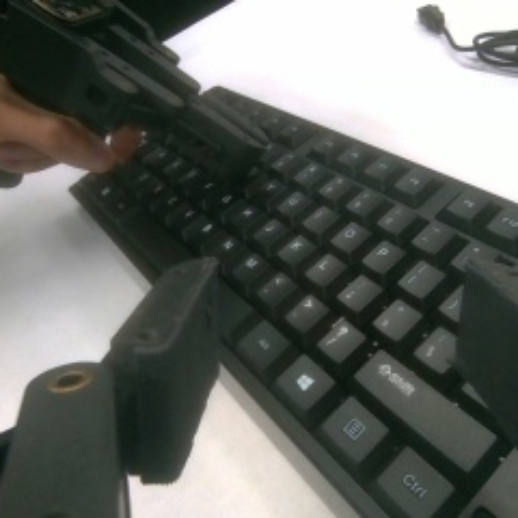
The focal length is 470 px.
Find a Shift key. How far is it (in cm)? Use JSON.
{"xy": [417, 404], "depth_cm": 14.6}
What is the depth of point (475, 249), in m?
0.177
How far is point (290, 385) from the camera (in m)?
0.162
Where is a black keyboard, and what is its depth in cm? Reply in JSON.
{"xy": [346, 232], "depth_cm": 20.1}
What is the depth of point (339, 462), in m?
0.144
